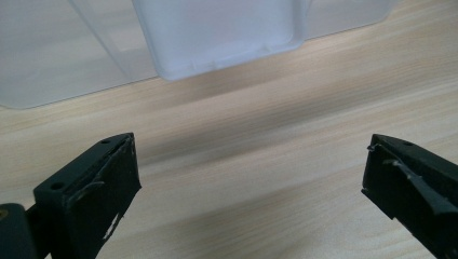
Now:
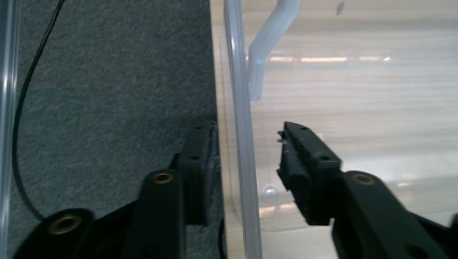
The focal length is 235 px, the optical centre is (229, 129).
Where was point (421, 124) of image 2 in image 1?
out of view
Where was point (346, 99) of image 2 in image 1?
out of view
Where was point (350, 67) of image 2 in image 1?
out of view
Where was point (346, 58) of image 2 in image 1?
out of view
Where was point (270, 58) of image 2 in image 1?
out of view
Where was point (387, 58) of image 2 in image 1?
out of view
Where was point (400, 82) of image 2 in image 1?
out of view
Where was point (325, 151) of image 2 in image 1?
on the gripper
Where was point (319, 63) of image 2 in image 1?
out of view
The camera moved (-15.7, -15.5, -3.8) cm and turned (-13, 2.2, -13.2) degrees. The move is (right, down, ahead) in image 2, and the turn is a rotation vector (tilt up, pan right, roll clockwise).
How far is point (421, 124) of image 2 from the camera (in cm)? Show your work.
Same point in image 1: out of view, so can't triangulate
Depth by eye ≈ 19.8 cm
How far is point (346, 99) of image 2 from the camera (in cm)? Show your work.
Same point in image 1: out of view, so can't triangulate
Depth by eye ≈ 19.3 cm
